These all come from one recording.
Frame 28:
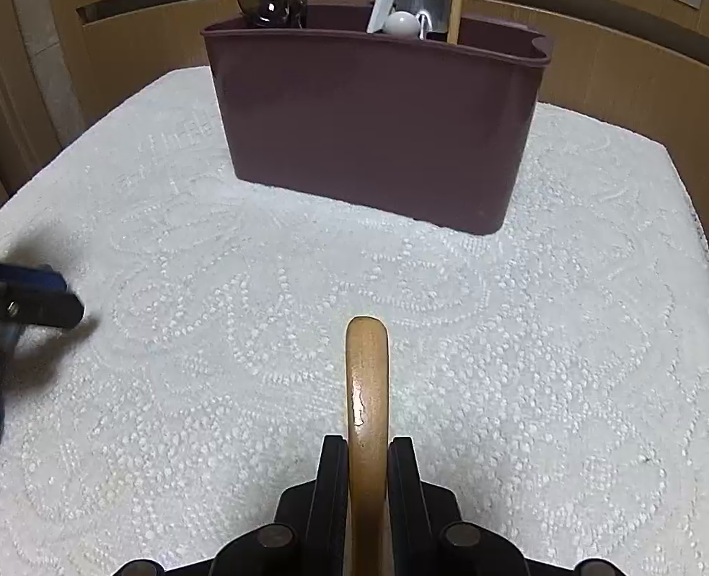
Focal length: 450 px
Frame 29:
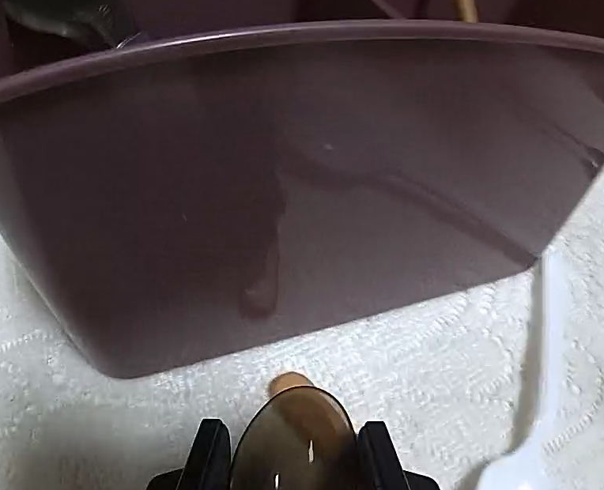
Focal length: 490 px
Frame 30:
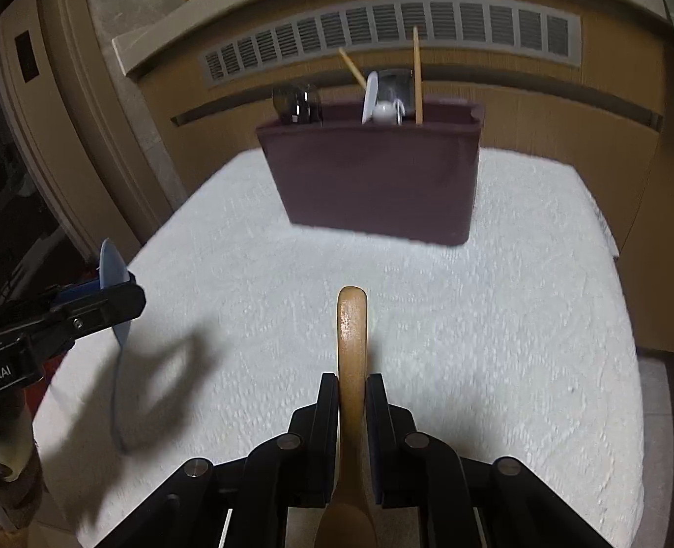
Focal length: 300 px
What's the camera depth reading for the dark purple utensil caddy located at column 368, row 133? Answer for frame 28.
about 22.3 cm

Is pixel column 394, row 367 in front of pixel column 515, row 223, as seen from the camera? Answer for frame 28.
yes

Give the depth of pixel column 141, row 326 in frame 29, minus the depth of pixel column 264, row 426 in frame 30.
-4.4 cm

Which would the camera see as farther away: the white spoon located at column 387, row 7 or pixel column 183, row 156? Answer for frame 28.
pixel column 183, row 156

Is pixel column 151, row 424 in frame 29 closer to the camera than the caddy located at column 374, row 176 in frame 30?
yes

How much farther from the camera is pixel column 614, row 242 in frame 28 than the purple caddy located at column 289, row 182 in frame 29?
14.1 cm

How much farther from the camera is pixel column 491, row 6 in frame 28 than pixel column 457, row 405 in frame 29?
19.5 cm

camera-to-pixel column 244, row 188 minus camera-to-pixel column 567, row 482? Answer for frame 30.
about 30.5 cm

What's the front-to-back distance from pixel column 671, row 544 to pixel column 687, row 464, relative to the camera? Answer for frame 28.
about 2.2 cm

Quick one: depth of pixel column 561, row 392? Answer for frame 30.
about 13.4 cm

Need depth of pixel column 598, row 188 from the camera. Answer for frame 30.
about 31.9 cm

